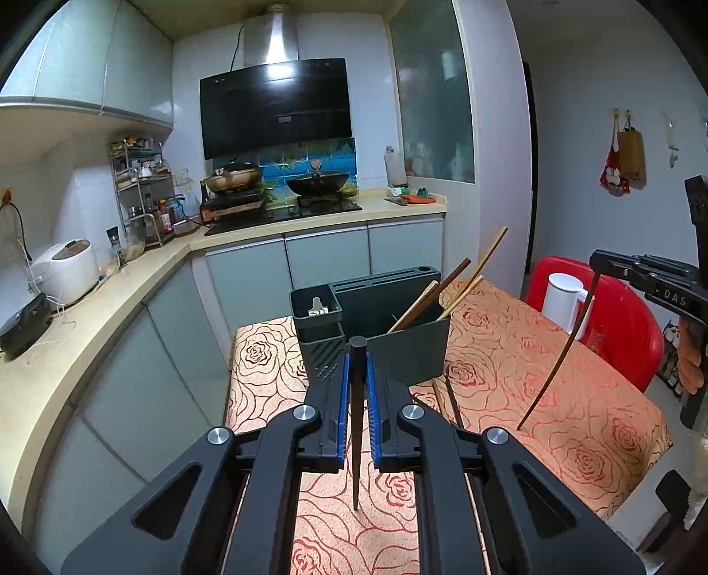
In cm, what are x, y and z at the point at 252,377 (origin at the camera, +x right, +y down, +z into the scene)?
(-17.6, 14.7, 44.2)

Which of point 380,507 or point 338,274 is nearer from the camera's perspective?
point 380,507

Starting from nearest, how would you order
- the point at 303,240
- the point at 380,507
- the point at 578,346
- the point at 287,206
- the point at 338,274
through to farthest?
the point at 380,507
the point at 578,346
the point at 303,240
the point at 338,274
the point at 287,206

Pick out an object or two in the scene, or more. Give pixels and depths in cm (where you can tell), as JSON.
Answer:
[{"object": "rose-patterned table", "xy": [522, 354], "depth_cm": 42.0}, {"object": "dark utensil holder", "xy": [410, 354], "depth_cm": 36.7}, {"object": "dark chopstick", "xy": [356, 442]}]

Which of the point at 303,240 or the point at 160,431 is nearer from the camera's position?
the point at 160,431

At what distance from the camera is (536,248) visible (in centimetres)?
208.6

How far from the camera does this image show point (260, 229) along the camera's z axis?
1071 millimetres

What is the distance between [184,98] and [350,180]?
4.010 feet

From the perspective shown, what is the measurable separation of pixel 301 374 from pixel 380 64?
1808mm

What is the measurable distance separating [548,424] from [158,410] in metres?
0.908

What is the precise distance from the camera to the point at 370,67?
4.162ft

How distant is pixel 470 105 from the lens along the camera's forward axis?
79.2 centimetres

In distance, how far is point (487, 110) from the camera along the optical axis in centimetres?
77.3

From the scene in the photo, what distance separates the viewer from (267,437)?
0.067 metres

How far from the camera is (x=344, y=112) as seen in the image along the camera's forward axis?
1287 millimetres

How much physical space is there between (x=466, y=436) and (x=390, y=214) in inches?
45.94

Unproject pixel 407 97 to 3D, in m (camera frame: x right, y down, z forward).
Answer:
(0.318, -1.148, 1.269)

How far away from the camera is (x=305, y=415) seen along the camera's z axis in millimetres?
77
